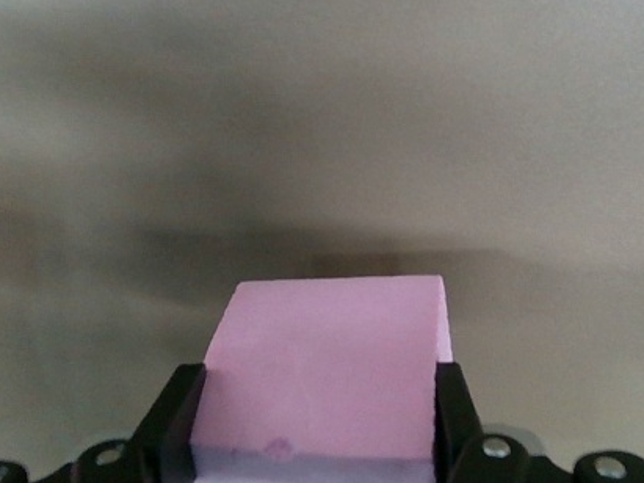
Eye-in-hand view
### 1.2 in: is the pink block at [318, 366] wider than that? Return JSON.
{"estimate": true}

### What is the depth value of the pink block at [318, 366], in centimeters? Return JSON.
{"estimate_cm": 14.5}

